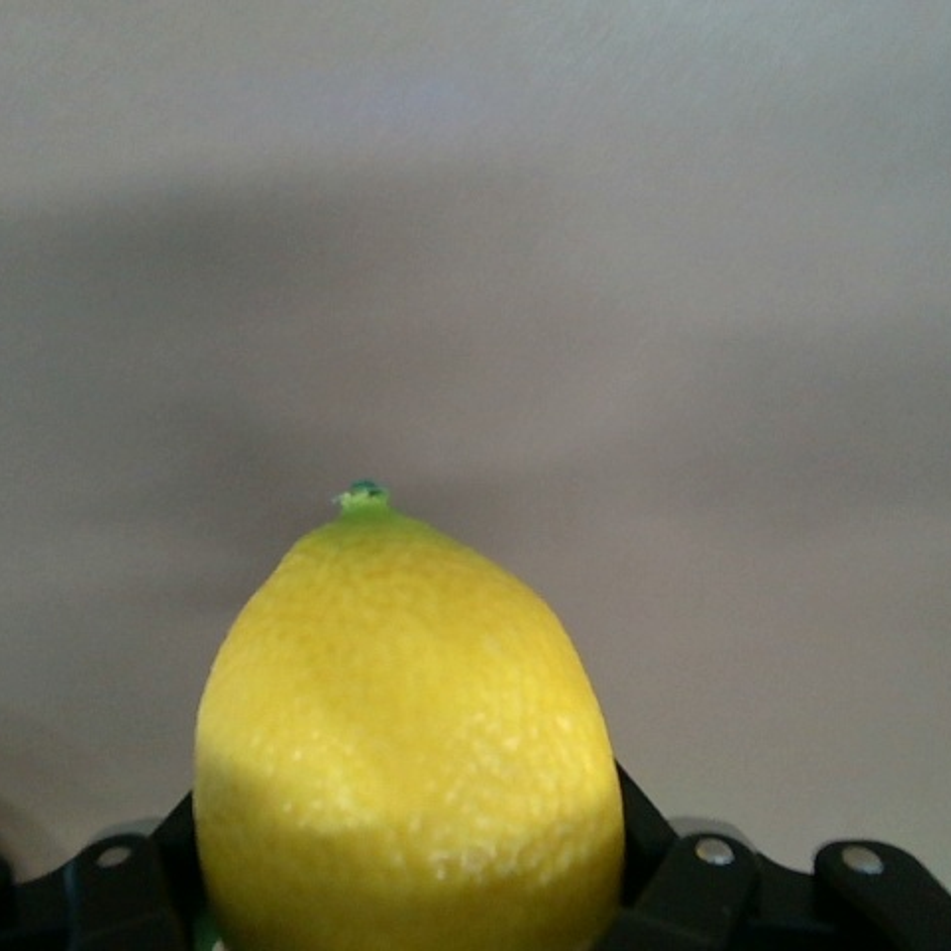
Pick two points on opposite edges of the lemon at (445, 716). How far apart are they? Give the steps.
Real size ≈ 6.5 cm
Opposite edges: (199, 716), (601, 716)
Size in the image = 601 − 199 = 402 px
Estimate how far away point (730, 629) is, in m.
0.31
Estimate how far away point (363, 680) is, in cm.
11.1
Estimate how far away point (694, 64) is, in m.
0.22
